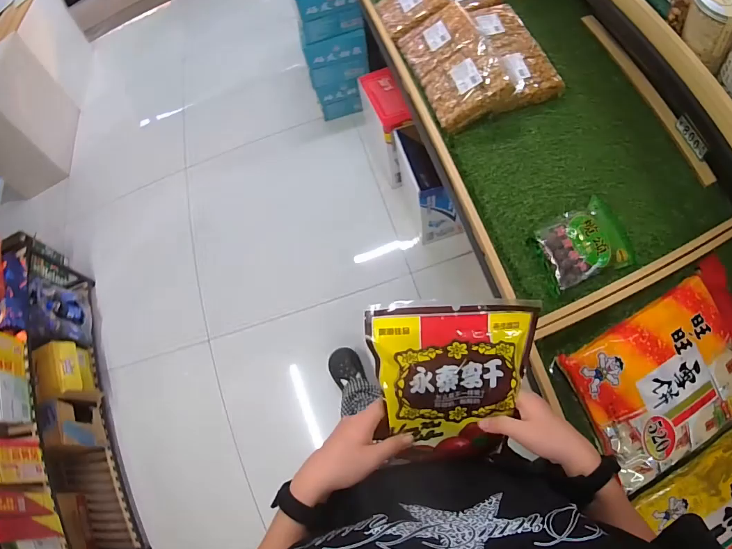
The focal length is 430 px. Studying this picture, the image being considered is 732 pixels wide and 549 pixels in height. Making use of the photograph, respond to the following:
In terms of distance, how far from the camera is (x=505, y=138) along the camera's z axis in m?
0.91

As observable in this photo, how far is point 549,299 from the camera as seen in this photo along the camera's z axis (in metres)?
0.79

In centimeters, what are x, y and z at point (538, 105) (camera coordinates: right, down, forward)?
(41.8, -40.8, 92.1)

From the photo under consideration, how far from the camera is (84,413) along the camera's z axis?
1326mm

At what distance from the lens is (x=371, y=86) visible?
1309 mm

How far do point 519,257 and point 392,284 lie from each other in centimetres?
78.1

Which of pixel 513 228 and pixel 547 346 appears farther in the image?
pixel 513 228

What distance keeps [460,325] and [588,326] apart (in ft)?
1.63

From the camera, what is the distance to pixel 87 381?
1.41 meters

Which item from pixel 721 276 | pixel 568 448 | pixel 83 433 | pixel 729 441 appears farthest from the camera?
pixel 83 433

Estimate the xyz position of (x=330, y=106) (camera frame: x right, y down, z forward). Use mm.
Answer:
(-160, -693, 1683)

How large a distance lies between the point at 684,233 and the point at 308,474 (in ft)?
2.86

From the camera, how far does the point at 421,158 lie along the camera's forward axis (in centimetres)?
127.2

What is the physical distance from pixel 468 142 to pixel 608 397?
24.93 inches

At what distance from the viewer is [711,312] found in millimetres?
638

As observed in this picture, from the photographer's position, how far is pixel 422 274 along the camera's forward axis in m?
1.54

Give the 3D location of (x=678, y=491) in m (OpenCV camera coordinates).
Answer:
(0.584, 0.453, 0.588)

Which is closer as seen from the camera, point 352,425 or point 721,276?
point 352,425

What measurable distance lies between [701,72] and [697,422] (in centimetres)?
63.7

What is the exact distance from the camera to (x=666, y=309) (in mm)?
672

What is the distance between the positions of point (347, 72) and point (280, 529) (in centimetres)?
153.7

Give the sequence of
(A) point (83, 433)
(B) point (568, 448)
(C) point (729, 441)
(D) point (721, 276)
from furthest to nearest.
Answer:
(A) point (83, 433), (D) point (721, 276), (C) point (729, 441), (B) point (568, 448)
